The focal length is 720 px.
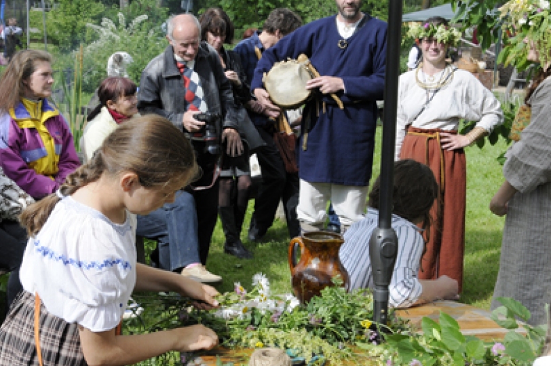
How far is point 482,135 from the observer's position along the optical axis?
510 cm

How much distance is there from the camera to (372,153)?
4.90 metres

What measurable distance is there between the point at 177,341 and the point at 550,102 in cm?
238

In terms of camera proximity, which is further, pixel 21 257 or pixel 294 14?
pixel 294 14

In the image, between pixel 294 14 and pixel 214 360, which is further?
pixel 294 14

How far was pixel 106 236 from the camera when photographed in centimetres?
210

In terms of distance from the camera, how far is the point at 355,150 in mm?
4792

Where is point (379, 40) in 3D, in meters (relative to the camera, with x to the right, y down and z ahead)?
(0.69, -0.94, 4.75)

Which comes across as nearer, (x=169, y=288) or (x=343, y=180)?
(x=169, y=288)

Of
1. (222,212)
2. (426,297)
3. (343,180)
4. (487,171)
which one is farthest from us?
(487,171)

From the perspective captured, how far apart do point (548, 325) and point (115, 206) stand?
124 centimetres

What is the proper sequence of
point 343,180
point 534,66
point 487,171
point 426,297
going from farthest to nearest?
point 487,171
point 343,180
point 534,66
point 426,297

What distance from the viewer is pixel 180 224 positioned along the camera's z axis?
4.56 meters

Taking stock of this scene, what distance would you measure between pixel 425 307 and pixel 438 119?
2.60 meters

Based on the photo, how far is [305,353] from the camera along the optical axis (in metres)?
2.14

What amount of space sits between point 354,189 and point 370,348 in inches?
110

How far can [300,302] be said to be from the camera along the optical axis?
2.48 m

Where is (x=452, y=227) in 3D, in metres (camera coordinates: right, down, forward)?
(1.25, 0.31, 5.09)

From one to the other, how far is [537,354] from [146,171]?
3.93 ft

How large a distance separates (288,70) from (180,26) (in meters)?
0.78

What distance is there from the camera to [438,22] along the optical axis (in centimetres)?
516

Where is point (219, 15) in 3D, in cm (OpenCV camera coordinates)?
(-47, -141, 602)

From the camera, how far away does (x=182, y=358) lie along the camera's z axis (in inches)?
86.6
